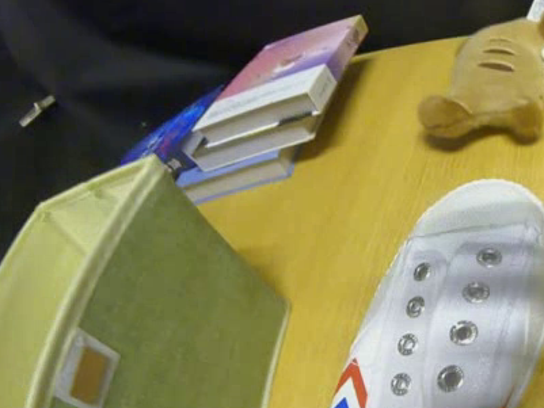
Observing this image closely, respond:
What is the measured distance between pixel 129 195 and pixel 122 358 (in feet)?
0.327

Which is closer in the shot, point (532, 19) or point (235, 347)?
point (235, 347)

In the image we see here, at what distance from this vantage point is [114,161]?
3.751 feet

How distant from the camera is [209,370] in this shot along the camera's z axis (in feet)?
0.887

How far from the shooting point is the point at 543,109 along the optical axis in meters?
0.332

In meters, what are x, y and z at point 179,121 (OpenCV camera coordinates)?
(-0.153, -0.144, 0.681)

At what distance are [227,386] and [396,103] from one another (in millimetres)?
406

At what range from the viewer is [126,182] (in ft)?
0.982

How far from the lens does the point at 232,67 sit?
0.916 m

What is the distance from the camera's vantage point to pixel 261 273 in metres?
0.417

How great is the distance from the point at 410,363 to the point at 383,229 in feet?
0.750

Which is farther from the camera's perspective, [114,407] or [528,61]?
[528,61]

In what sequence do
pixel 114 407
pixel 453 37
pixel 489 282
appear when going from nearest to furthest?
pixel 489 282 → pixel 114 407 → pixel 453 37

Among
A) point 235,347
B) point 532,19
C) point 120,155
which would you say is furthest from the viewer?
point 120,155

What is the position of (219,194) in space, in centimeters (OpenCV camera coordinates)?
(-6.6, -1.4, 54.8)

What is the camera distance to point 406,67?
59.3 cm

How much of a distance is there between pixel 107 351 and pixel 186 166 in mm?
380

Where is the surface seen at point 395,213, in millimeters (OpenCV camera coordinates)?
(104, 9, 365)

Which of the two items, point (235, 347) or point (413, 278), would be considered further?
point (235, 347)

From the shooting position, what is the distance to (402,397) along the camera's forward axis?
0.131 m

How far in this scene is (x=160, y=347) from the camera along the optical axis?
0.801 ft

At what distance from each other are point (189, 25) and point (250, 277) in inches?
29.15

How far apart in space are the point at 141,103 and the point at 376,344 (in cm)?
108.3
